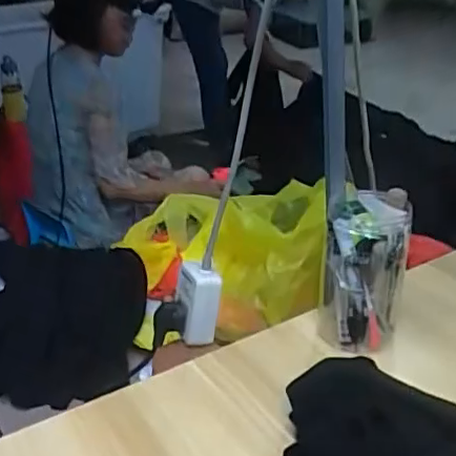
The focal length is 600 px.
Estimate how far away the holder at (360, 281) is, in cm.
63.8
